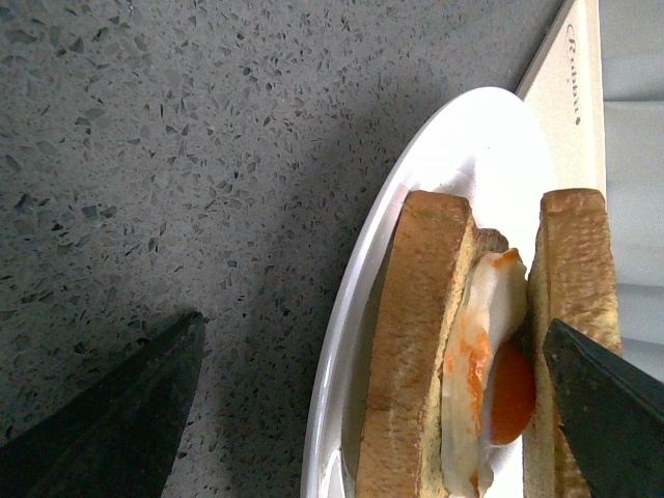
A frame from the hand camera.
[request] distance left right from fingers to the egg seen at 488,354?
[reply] About 3.8 centimetres right.
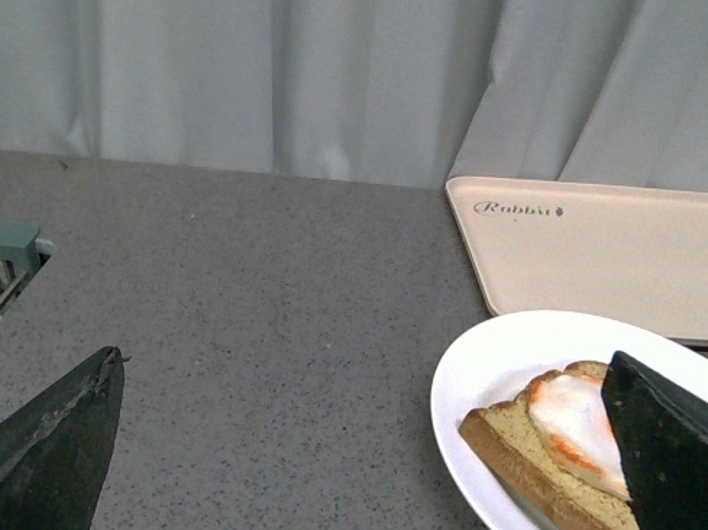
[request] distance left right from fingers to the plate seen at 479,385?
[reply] About 10.6 centimetres right.
